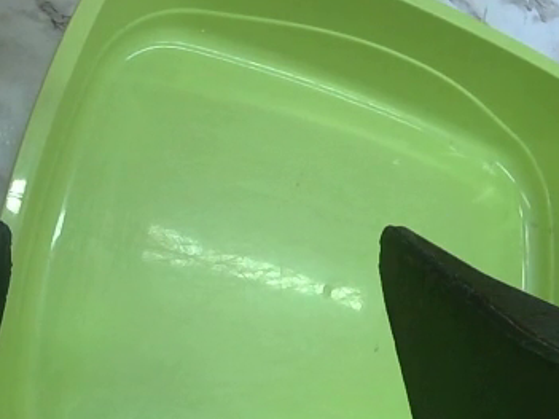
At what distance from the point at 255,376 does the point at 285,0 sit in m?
0.191

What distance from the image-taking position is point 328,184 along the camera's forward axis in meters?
0.363

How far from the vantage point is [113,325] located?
0.296 meters

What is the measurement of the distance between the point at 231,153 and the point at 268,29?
0.224 feet

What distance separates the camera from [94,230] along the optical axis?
294 millimetres

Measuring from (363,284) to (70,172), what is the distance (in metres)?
0.177

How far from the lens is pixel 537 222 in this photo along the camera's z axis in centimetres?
43.1

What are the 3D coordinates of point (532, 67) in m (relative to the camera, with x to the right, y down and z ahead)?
(0.137, -0.078, 0.346)

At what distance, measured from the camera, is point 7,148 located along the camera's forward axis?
277 mm

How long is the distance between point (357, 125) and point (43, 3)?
0.189m

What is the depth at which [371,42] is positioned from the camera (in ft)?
1.094

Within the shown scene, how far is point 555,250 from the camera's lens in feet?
1.391

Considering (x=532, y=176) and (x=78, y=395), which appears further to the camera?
(x=532, y=176)

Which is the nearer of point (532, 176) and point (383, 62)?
point (383, 62)

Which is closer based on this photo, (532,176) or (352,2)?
(352,2)

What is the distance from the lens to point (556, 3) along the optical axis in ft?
1.571

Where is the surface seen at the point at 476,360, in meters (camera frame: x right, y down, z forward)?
(0.030, 0.023, 0.099)

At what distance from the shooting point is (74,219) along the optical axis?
0.290 metres

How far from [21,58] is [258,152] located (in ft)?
0.433

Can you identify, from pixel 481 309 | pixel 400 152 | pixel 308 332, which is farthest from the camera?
pixel 400 152

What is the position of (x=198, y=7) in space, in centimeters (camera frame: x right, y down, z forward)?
(-4.0, -10.1, 30.2)

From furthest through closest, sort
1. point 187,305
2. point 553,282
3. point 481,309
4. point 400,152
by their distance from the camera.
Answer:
point 553,282 > point 400,152 > point 187,305 > point 481,309

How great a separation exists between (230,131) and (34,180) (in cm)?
14.5
